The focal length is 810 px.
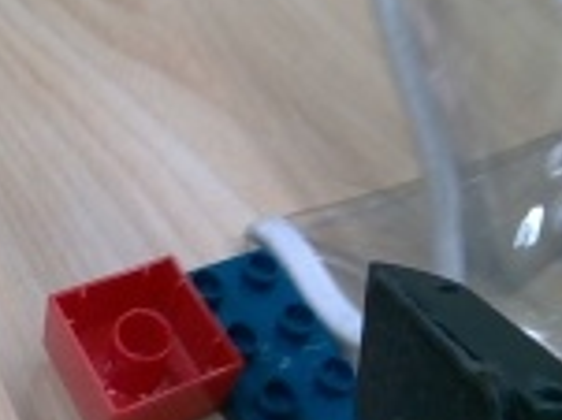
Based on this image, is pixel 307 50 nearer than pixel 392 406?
No

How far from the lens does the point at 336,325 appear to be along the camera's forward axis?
20.1cm

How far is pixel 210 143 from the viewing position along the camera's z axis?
0.247m

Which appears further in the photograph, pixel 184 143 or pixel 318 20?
pixel 318 20

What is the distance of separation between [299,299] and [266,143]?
67mm

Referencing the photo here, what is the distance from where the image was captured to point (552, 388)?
0.254 feet

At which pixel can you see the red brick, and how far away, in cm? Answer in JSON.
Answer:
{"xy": [147, 354], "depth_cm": 17.8}

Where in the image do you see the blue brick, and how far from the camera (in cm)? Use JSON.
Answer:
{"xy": [292, 388], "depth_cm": 18.1}

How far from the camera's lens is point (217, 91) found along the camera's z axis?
26.4 centimetres

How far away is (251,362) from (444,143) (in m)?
0.064

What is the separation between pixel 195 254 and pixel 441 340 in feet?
0.444

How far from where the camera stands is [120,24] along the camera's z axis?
0.274 m

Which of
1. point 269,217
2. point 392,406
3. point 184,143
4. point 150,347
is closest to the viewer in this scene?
point 392,406

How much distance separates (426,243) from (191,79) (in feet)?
0.291

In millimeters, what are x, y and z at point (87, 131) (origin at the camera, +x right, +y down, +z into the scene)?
(-57, -23, 235)

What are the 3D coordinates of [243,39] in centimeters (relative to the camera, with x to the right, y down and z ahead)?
(-1.4, -5.8, 28.6)

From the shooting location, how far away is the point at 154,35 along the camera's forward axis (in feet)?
0.902

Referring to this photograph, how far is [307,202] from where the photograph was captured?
0.792 feet

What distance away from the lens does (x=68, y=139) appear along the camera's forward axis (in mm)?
231
